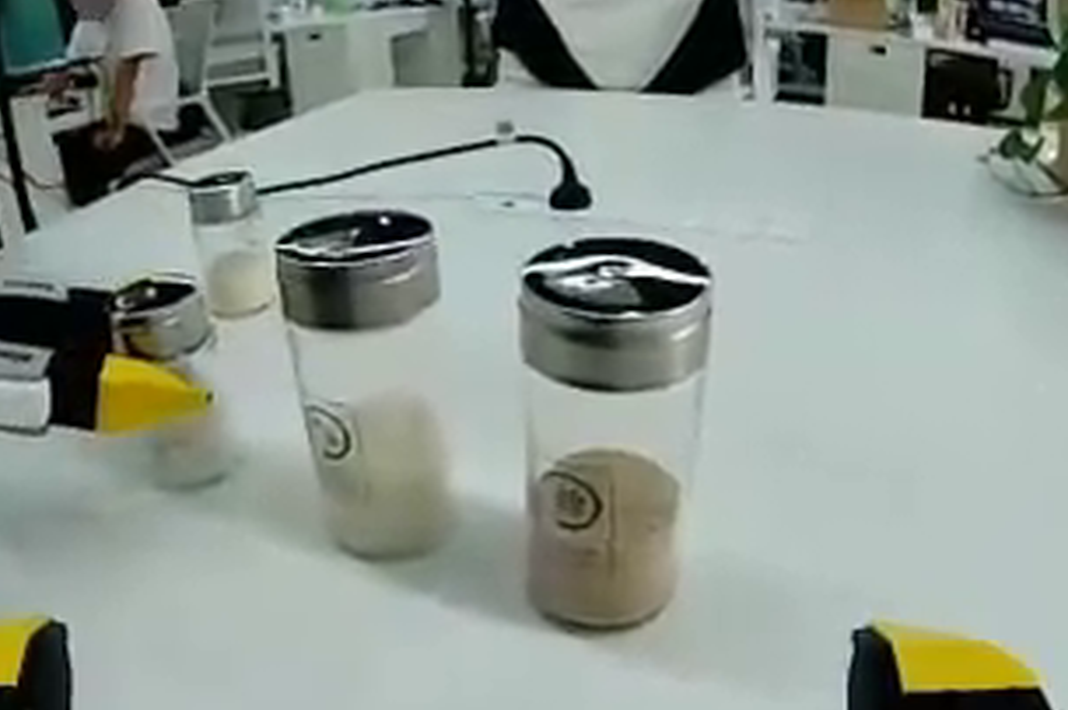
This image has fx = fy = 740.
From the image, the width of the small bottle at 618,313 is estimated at 0.047 metres.
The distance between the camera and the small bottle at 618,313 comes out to 0.179 metres.
